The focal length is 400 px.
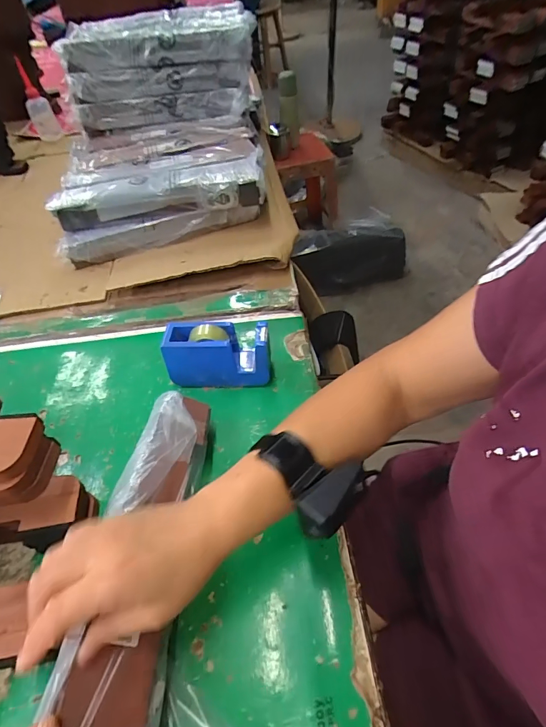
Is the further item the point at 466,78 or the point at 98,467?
the point at 466,78

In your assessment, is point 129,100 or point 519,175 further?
point 519,175

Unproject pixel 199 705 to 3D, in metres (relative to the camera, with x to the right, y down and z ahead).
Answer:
(-0.058, 0.270, 0.316)

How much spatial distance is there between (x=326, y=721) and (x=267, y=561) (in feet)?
0.407

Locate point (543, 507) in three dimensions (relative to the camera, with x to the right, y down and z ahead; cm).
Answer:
(15.6, 8.3, 23.1)

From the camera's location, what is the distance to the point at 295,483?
32.9cm

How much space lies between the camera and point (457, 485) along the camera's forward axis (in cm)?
31.6

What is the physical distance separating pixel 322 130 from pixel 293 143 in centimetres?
115.7

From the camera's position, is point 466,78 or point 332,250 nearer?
point 332,250

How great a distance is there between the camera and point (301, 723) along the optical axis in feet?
1.006

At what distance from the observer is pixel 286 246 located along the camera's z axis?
0.674 m

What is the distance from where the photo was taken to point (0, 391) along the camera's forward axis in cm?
55.8

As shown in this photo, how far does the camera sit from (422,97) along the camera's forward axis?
6.851 ft

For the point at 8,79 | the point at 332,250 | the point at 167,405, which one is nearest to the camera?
the point at 167,405

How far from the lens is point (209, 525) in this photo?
0.296 m

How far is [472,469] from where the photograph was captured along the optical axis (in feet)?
0.965

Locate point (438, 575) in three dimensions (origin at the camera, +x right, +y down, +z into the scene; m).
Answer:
(0.176, 0.226, 0.425)

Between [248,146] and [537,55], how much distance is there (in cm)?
171.7

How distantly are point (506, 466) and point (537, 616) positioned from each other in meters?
0.089

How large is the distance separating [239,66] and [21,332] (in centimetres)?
67.4

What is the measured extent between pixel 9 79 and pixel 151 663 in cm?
123.8

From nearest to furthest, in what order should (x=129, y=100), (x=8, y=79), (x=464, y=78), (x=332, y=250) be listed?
(x=129, y=100) < (x=8, y=79) < (x=332, y=250) < (x=464, y=78)

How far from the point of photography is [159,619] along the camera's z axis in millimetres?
272
